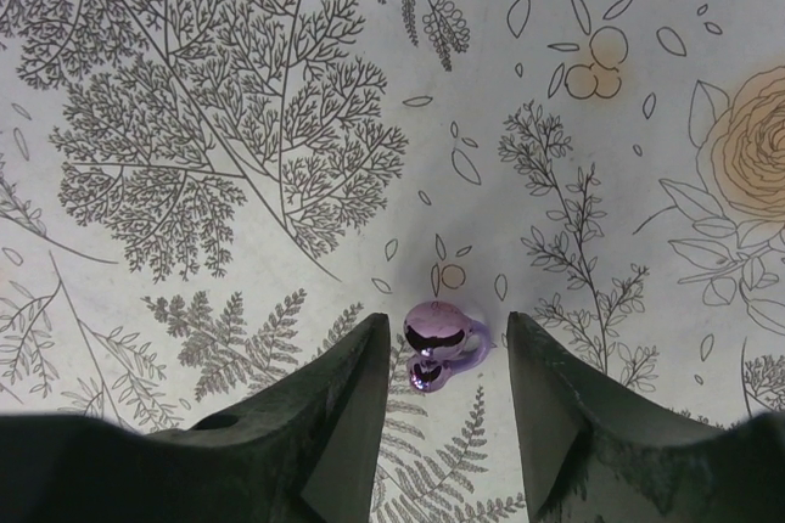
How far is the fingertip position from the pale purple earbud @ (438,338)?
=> 0.8 centimeters
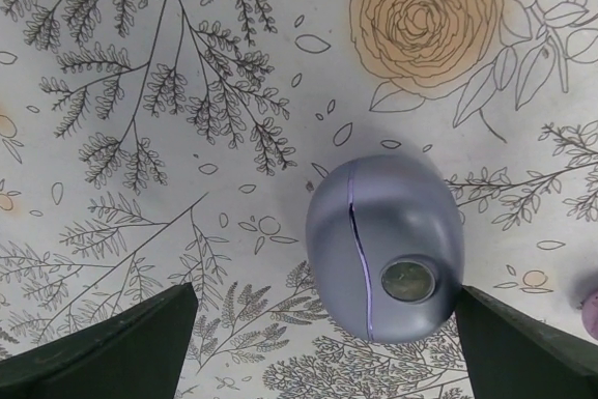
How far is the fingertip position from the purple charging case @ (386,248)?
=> 3.2 centimeters
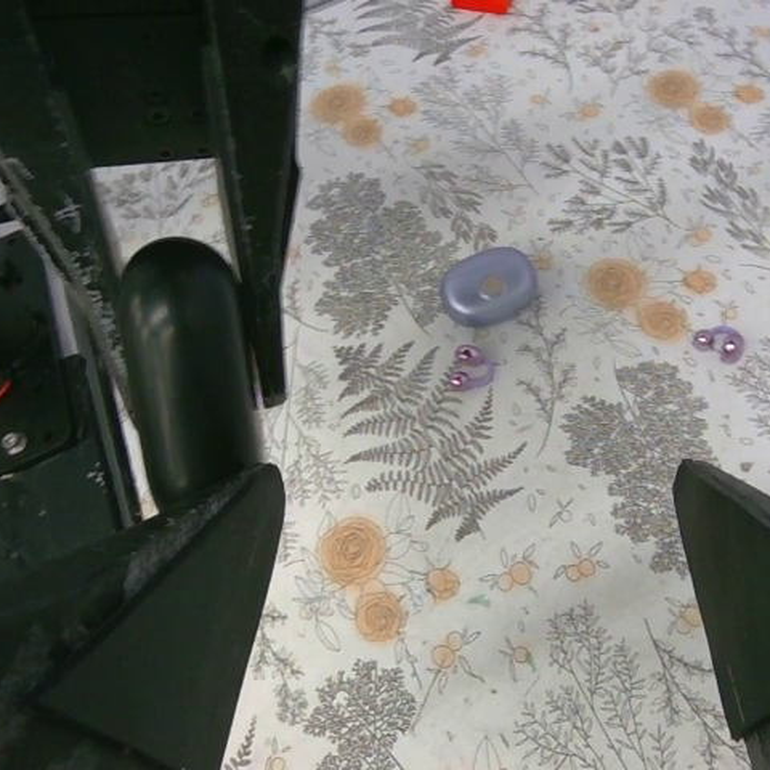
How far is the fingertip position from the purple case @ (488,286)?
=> 30.1 centimeters
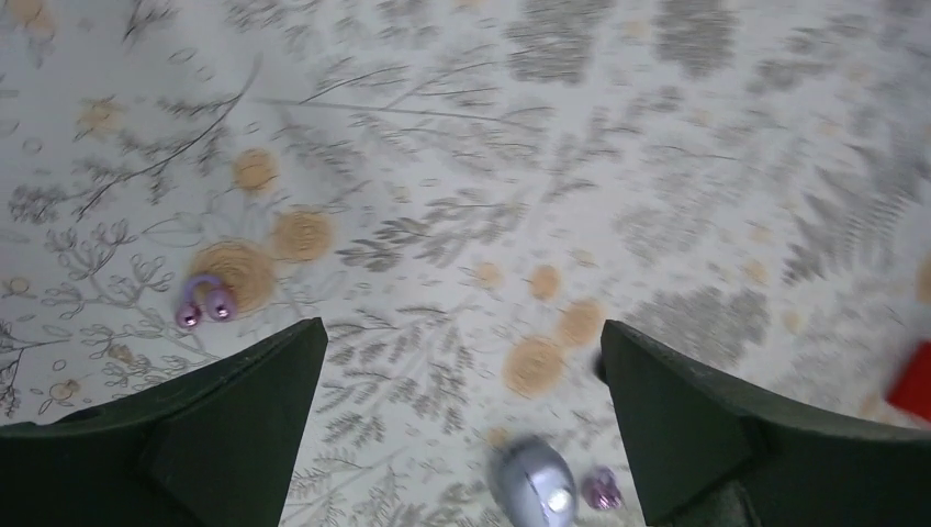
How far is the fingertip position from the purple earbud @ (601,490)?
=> 25.2 centimeters
